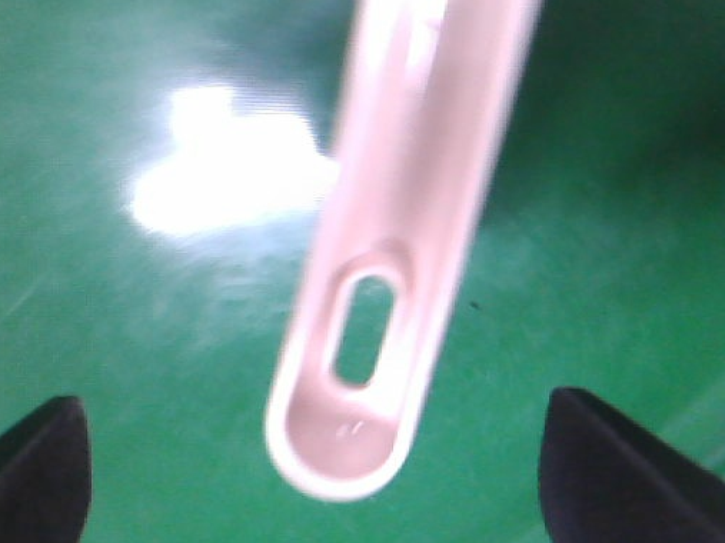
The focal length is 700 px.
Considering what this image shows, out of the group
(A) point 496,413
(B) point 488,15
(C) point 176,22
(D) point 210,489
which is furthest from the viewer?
(D) point 210,489

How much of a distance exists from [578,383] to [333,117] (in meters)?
0.12

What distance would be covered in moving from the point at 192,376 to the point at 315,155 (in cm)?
10.0

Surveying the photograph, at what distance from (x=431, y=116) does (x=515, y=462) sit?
0.491ft

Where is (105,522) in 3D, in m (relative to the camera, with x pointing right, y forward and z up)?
(-0.112, 0.304, -0.109)

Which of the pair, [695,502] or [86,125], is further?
[86,125]

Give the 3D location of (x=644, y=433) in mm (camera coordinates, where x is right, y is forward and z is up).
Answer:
(40, 104, -23)

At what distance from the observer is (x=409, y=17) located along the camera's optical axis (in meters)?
0.16

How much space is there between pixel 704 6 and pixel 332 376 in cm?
14.1

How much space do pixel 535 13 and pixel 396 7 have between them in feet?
0.20

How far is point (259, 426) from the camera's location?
0.27m

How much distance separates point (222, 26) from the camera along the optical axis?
0.21 m

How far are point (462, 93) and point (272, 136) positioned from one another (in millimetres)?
88

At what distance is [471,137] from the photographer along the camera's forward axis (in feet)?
0.50

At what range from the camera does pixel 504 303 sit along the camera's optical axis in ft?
0.77

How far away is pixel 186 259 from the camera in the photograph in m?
0.25

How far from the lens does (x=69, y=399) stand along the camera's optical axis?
0.348 ft

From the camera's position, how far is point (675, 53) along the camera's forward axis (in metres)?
0.20

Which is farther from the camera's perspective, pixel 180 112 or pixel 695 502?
pixel 180 112

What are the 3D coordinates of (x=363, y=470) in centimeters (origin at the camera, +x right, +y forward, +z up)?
(0.0, 15.7, -4.4)

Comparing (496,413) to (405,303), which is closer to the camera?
(405,303)

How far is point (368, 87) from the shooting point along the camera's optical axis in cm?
17.0

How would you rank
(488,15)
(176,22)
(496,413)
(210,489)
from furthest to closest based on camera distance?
1. (210,489)
2. (496,413)
3. (176,22)
4. (488,15)
